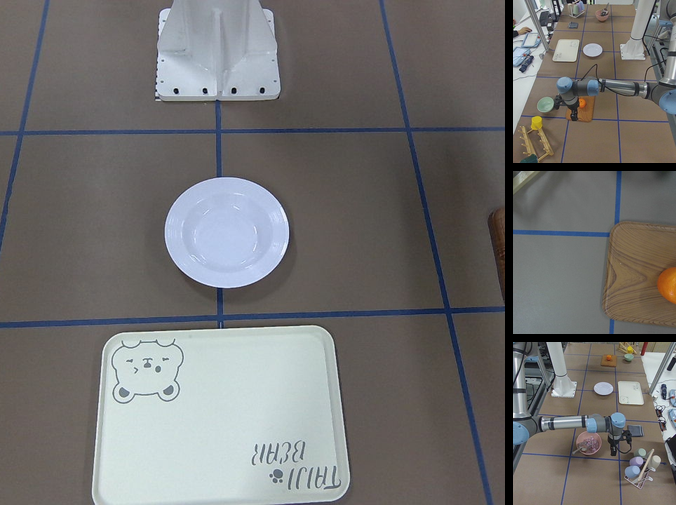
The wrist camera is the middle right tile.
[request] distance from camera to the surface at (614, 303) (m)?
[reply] 0.35 meters.
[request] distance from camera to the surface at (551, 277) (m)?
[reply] 0.36 meters.
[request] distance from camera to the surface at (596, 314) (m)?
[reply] 0.36 meters.
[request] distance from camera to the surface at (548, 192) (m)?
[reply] 0.34 meters.
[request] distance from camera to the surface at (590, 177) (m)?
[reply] 0.34 meters.
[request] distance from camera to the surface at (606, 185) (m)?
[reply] 0.34 meters.
